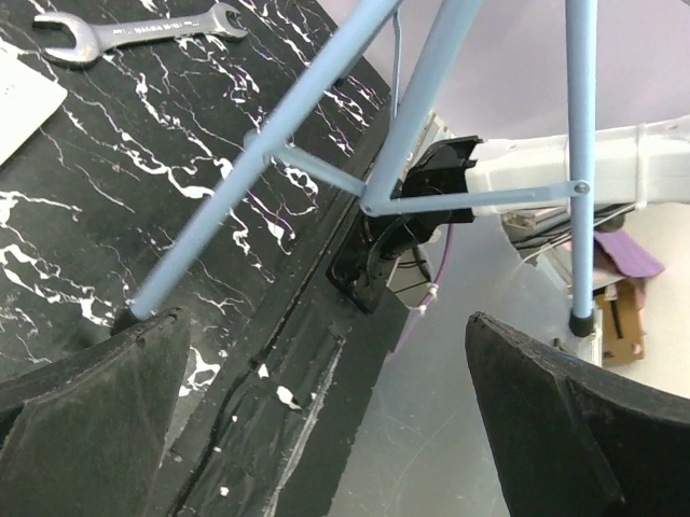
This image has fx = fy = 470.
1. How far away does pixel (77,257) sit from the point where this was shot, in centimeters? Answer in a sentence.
From where the picture was taken, pixel (77,257) is about 32.7 cm away.
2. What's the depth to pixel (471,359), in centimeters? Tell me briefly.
In camera coordinates, pixel (471,359) has a depth of 14.4 cm.
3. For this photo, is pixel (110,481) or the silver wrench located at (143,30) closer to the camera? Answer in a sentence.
Of the two, pixel (110,481) and the silver wrench located at (143,30), the one nearest the camera is pixel (110,481).
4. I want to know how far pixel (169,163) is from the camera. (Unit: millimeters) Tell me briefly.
Looking through the camera, pixel (169,163) is about 403 mm away.
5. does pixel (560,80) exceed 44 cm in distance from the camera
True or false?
True
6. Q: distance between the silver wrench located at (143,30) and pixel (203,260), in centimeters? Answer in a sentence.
A string stretched from the silver wrench located at (143,30) to pixel (203,260) would measure 22.4 cm.
